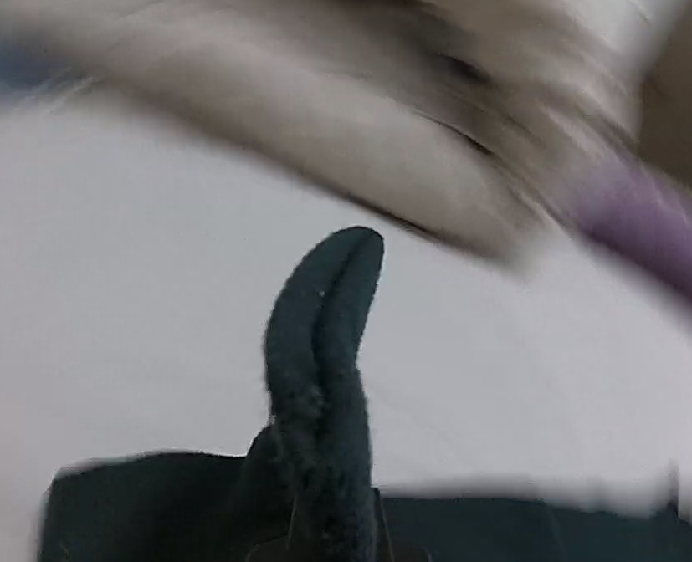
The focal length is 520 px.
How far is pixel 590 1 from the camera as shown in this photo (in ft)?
1.43

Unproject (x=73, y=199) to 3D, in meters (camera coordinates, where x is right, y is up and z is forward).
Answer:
(-0.218, 0.073, 0.372)

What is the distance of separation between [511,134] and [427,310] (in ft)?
0.76

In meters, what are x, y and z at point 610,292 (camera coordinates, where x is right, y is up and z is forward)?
(0.349, -0.004, 0.618)

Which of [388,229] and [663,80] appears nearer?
[388,229]

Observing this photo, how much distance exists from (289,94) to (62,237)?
287 mm

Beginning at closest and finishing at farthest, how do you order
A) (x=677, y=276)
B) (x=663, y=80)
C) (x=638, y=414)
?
(x=638, y=414)
(x=677, y=276)
(x=663, y=80)

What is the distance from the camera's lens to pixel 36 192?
0.36 meters

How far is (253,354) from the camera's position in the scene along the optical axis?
11.82 inches

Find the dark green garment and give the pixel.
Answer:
(324, 391)

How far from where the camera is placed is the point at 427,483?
263mm

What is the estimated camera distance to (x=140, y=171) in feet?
1.44

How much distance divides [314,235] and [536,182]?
23.0 centimetres

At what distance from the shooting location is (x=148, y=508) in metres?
0.19

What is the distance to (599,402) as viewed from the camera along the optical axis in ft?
1.29

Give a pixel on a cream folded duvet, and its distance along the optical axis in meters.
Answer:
[267,38], 0.534 meters

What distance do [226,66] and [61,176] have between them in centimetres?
22.3

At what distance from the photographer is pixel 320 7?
1.860 ft

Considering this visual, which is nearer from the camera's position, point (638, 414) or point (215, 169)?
point (638, 414)
